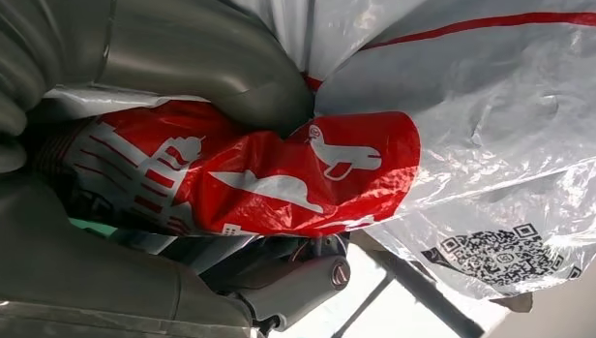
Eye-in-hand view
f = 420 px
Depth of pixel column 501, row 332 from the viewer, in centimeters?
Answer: 175.2
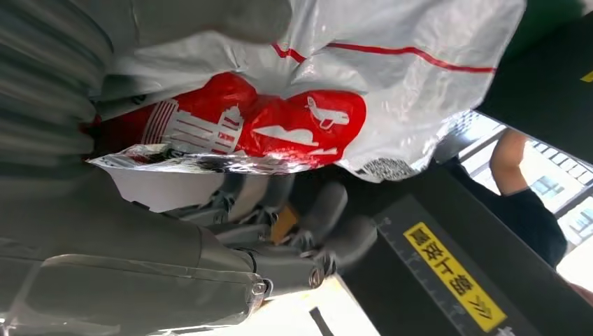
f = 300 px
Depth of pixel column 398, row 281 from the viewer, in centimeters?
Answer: 26.9
